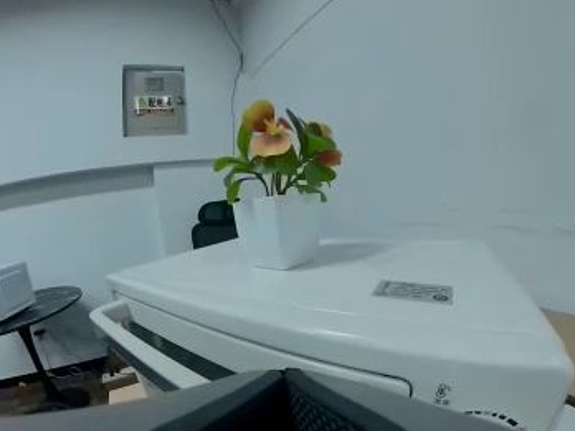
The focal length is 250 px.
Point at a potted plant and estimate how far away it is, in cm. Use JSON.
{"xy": [289, 154], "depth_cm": 20.3}
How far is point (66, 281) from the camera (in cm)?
139.6
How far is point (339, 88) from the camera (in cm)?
104.6
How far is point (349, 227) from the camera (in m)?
1.19
